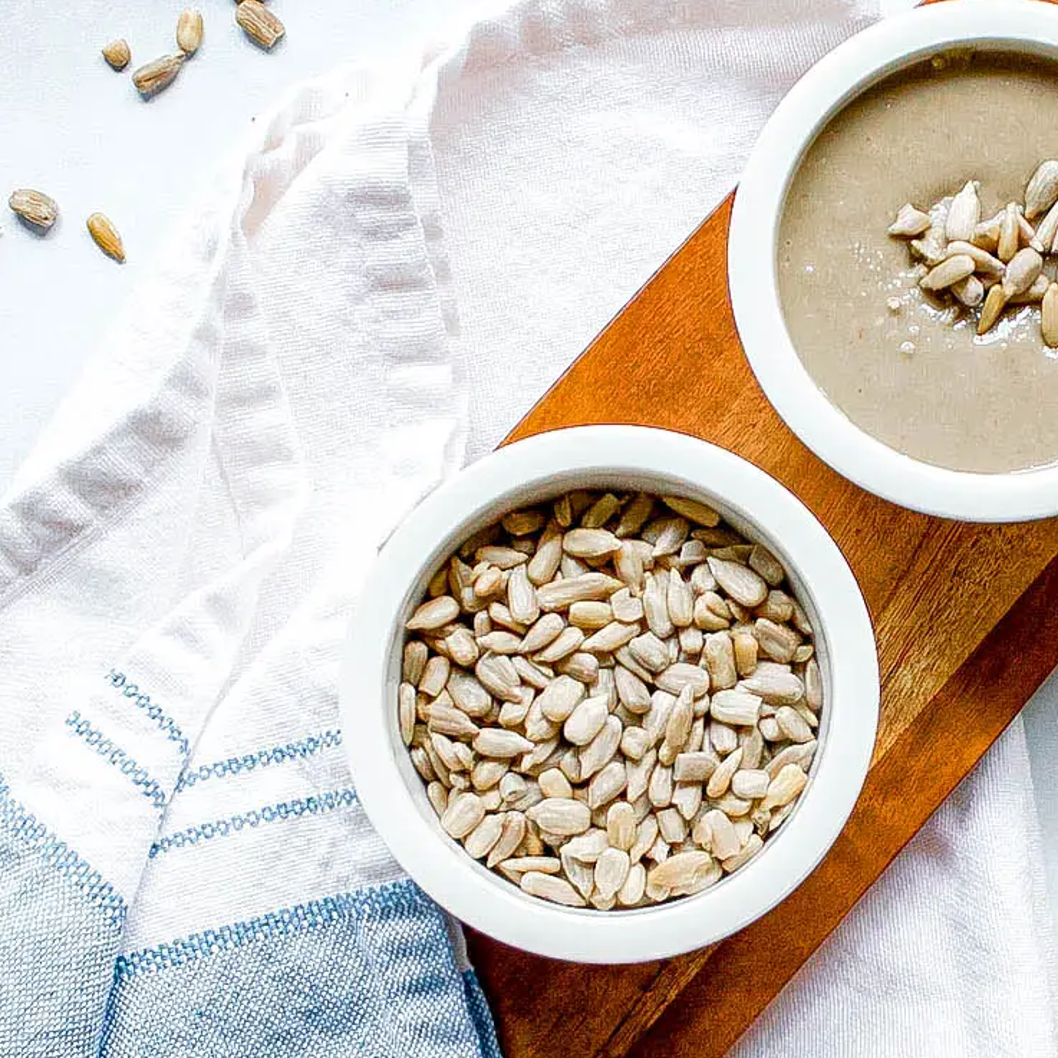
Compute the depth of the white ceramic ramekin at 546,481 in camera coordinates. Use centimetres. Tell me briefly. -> 40.0 cm or so.
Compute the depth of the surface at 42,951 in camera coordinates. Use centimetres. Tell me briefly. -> 40.2 cm or so.
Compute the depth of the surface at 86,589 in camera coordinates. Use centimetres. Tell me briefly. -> 42.9 cm or so.
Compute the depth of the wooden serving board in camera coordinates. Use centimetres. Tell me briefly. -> 42.9 cm or so.
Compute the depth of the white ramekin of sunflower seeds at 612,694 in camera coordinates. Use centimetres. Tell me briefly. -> 40.5 cm or so.
